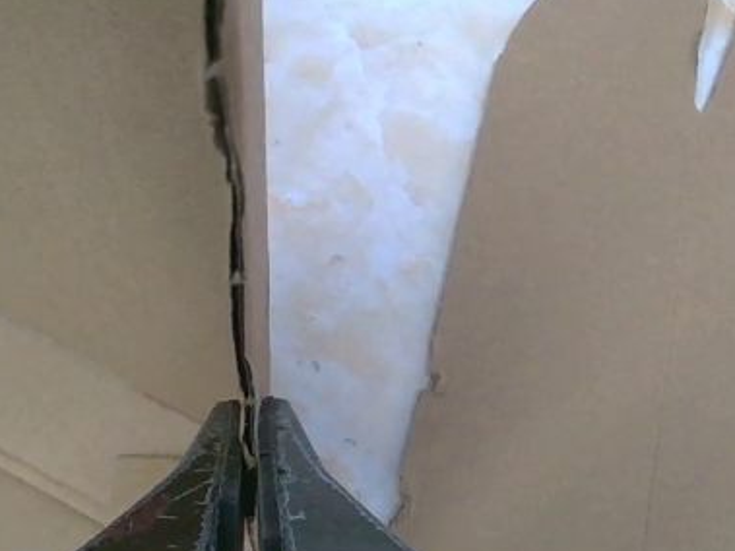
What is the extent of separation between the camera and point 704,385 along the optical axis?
22.3 centimetres

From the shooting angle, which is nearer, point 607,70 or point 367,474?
point 367,474

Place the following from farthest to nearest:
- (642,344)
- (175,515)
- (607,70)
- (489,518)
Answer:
1. (607,70)
2. (642,344)
3. (489,518)
4. (175,515)

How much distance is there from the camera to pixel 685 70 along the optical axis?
26.3 cm

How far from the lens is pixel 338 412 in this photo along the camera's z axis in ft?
0.714

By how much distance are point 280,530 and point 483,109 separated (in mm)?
192

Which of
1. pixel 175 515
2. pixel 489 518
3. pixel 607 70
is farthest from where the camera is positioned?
pixel 607 70

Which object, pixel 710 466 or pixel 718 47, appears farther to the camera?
pixel 718 47

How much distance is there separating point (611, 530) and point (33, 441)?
5.80 inches

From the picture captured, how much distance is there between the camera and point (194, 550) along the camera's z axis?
0.267 feet

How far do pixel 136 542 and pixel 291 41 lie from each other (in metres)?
0.210

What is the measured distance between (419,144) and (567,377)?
0.263 ft

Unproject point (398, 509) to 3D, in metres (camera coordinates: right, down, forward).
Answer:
(0.007, 0.058, 0.208)

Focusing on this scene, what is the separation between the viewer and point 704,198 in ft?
0.804

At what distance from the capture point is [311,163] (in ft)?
0.815

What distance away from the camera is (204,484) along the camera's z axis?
0.101m

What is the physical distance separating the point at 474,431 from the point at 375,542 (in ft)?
0.431

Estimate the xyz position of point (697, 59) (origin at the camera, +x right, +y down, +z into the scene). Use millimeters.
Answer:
(98, -65, 264)

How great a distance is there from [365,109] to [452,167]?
0.032 metres

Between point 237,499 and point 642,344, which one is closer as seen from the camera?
point 237,499

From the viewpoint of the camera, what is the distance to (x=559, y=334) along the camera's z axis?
0.227 metres

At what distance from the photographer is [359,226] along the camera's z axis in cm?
24.1

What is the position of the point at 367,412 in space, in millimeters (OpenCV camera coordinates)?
(-1, 35, 218)
